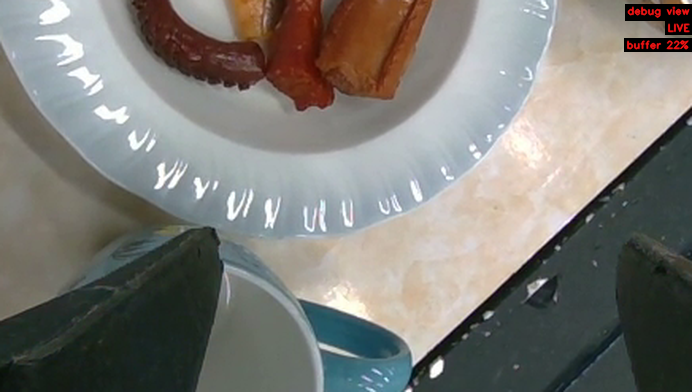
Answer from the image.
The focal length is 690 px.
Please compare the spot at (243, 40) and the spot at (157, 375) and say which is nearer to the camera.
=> the spot at (157, 375)
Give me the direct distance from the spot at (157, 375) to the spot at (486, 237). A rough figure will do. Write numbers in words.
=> twenty-three centimetres
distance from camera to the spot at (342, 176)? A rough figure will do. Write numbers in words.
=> twenty-seven centimetres
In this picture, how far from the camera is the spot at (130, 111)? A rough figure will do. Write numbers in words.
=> twenty-five centimetres
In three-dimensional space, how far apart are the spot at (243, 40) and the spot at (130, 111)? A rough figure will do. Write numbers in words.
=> five centimetres
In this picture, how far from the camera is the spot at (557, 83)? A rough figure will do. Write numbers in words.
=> thirty-two centimetres
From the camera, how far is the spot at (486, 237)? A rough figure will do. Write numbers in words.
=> thirty-three centimetres
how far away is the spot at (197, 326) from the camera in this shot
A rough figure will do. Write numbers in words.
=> fourteen centimetres
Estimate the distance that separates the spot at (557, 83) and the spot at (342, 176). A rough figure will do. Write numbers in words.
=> thirteen centimetres
